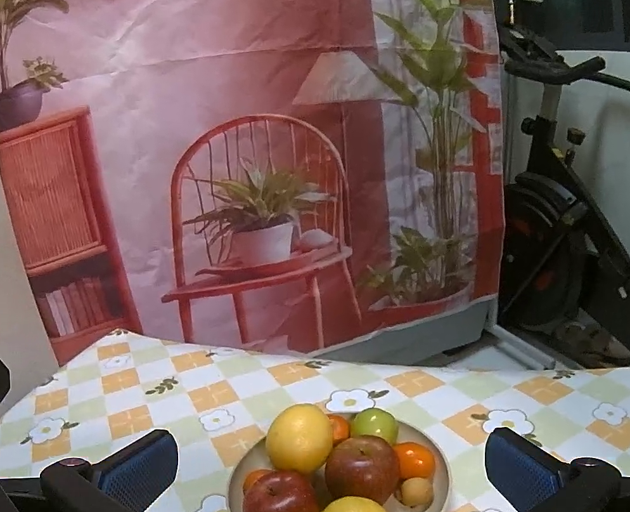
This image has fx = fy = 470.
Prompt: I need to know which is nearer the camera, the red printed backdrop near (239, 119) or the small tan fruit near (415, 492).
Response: The small tan fruit

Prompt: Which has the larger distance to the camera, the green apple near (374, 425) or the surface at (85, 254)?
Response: The surface at (85, 254)

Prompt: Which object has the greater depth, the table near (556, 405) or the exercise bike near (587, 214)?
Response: The exercise bike

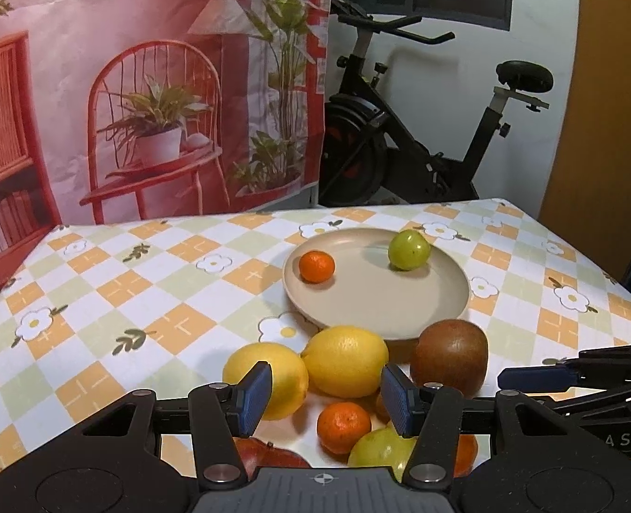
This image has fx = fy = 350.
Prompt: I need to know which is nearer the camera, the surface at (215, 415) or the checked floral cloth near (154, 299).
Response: The surface at (215, 415)

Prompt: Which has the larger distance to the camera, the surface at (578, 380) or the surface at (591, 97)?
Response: The surface at (591, 97)

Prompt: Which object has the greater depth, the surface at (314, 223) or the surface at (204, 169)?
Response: The surface at (204, 169)

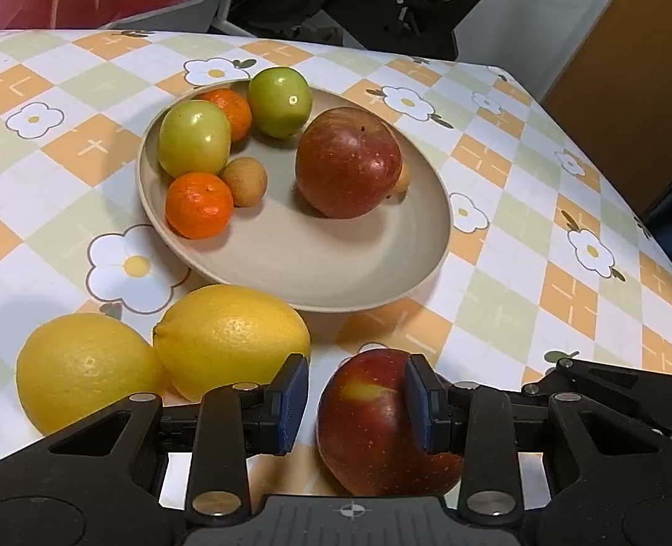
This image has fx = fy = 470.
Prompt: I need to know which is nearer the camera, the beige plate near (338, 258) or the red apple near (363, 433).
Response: The red apple

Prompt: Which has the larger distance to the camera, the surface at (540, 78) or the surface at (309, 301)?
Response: The surface at (540, 78)

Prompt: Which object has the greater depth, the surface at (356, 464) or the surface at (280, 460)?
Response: The surface at (280, 460)

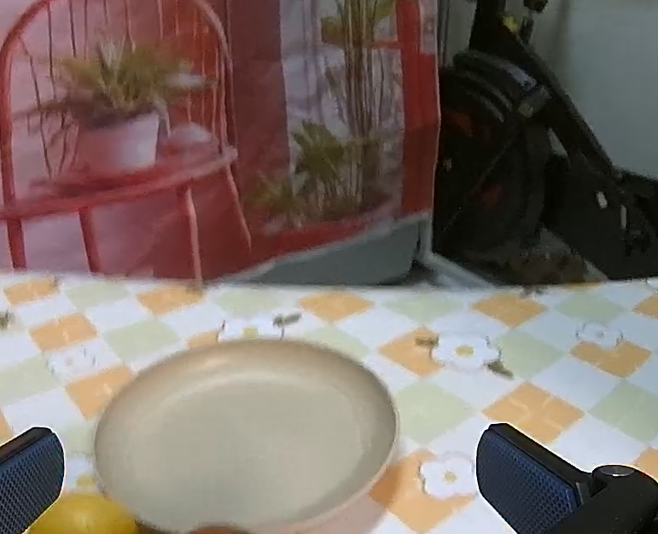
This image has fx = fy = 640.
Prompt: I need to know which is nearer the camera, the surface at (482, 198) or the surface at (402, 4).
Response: The surface at (402, 4)

